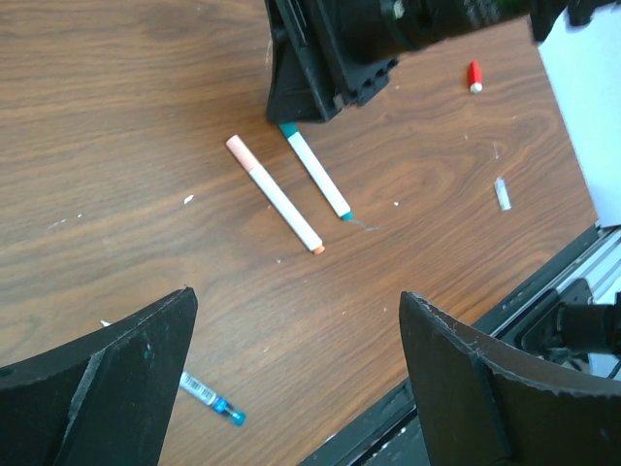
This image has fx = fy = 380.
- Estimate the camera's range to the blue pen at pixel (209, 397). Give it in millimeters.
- About 266 mm from the camera.
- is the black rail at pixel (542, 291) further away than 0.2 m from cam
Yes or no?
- Yes
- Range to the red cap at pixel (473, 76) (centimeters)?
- Maybe 49.7 cm.
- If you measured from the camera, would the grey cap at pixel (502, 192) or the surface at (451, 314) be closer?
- The closer one is the surface at (451, 314).
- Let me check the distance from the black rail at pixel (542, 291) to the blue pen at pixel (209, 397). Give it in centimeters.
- approx 46.6 cm
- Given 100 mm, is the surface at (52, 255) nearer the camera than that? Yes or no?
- No
